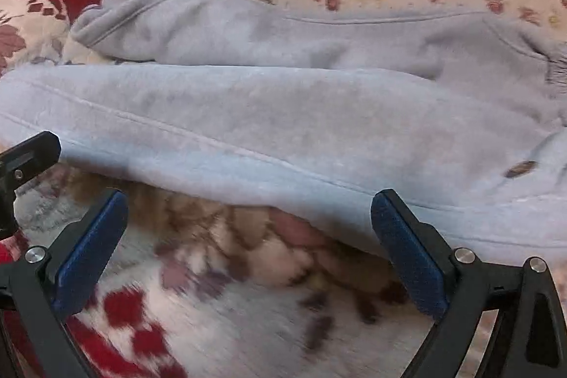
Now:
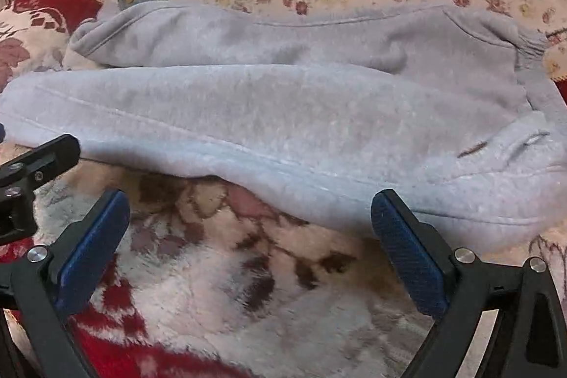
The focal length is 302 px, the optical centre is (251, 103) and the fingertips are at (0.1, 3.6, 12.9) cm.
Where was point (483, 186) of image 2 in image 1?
[536, 210]
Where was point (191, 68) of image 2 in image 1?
[223, 69]
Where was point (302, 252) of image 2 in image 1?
[360, 285]
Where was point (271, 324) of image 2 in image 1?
[330, 364]
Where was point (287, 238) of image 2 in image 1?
[346, 270]
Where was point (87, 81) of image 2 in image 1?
[94, 78]
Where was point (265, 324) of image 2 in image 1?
[323, 365]
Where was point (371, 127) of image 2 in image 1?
[425, 143]
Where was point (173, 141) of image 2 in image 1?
[203, 153]
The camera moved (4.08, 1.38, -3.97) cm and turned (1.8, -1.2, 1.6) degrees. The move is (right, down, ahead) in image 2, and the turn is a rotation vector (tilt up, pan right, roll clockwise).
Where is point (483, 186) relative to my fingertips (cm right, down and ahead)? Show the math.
Same point in image 1: (536, 210)
Lens distortion: too large to triangulate
Depth ~ 16.2 cm
Right of the camera ~ 16.6 cm
Down from the camera ~ 5.9 cm
Offset = (right, down, depth) - fingertips = (16.6, 5.9, 16.2) - (0.1, 3.6, 12.9) = (16.5, 2.3, 3.3) cm
Between the fingers? no
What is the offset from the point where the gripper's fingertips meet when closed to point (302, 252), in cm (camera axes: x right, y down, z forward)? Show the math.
Same point in image 1: (360, 285)
Lens distortion: too large to triangulate
Depth ~ 19.4 cm
Right of the camera ~ 3.6 cm
Down from the camera ~ 10.6 cm
Offset = (right, down, depth) - fingertips = (3.6, 10.6, 19.4) - (0.1, 3.6, 12.9) = (3.5, 7.0, 6.5) cm
Between the fingers? no
